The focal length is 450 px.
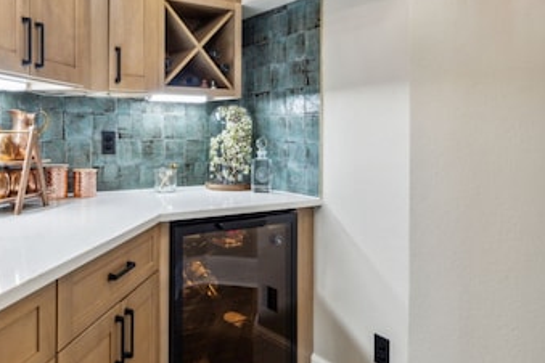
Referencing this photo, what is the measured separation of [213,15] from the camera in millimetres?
2422

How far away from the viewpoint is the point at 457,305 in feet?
6.22

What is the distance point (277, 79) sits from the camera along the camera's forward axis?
8.06 ft

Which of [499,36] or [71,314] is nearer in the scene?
[71,314]

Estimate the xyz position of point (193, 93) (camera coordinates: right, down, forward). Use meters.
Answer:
(-0.41, -0.45, 2.23)

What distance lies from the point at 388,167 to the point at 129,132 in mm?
1298

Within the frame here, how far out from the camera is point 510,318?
187 centimetres

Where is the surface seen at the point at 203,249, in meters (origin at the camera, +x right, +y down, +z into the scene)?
(-0.30, 0.28, 1.92)

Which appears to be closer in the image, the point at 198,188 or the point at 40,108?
the point at 40,108

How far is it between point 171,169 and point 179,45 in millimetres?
677

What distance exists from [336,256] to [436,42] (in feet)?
3.32

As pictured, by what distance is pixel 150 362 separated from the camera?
173 centimetres

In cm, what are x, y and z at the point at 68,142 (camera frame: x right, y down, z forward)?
(-102, -19, 211)

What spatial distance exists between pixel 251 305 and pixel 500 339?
3.09 ft

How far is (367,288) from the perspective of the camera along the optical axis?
209cm

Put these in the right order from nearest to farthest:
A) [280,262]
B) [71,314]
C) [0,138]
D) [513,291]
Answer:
[71,314], [0,138], [513,291], [280,262]

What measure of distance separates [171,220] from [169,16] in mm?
1044

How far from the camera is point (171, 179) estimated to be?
91.6 inches

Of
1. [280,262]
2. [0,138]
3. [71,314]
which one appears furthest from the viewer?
[280,262]

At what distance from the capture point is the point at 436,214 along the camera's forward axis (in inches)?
73.9

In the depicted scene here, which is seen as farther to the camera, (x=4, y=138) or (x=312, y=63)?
(x=312, y=63)

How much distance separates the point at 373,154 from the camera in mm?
2011

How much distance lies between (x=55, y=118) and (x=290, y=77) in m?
1.22
